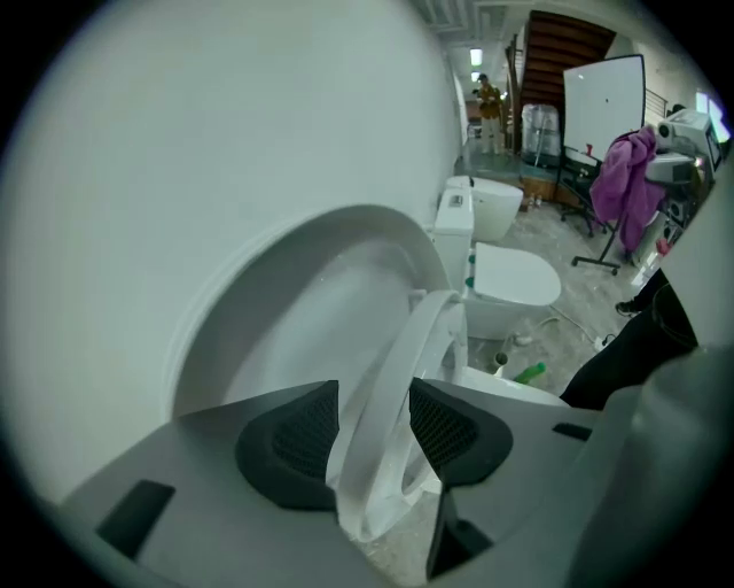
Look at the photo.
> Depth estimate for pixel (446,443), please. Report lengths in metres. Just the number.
0.059
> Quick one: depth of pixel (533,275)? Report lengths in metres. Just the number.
0.604
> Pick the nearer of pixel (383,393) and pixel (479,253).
pixel (383,393)
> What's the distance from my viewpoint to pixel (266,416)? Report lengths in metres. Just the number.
0.050
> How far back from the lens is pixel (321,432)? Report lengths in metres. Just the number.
0.072
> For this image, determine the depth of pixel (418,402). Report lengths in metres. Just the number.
0.082
